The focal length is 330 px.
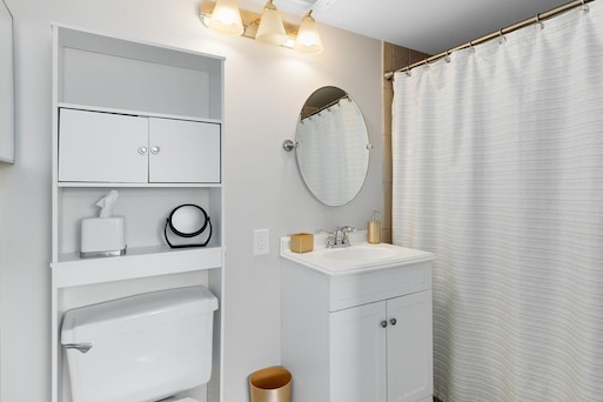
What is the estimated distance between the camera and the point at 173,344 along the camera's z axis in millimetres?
1392

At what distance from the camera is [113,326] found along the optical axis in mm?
1282

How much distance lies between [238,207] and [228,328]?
60cm

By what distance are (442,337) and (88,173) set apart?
1918 millimetres

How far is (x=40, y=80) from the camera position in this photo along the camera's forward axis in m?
1.33

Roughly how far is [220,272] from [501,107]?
5.01 feet

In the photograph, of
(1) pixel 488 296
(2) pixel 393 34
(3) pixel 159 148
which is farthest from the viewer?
(2) pixel 393 34

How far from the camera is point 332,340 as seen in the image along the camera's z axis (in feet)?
4.75

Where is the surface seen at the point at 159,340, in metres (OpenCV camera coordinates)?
(-0.56, 0.55, 1.37)

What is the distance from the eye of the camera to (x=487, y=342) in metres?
1.67

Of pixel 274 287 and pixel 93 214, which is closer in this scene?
pixel 93 214

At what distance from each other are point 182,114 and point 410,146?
1.32 metres

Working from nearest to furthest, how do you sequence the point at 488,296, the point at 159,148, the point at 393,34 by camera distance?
the point at 159,148 < the point at 488,296 < the point at 393,34

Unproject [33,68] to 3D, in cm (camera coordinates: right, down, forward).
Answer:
(-104, -52, 132)

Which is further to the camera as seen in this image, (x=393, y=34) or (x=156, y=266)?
(x=393, y=34)

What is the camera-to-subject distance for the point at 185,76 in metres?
1.58

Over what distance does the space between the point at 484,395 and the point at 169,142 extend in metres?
1.91

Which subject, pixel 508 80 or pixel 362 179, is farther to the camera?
pixel 362 179

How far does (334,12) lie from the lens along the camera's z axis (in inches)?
70.4

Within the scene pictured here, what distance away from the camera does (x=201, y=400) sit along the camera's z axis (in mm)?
1633

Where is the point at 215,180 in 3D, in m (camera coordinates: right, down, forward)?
(-0.37, -0.09, 1.44)

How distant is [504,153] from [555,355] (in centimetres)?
89

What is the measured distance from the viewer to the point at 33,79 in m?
1.32
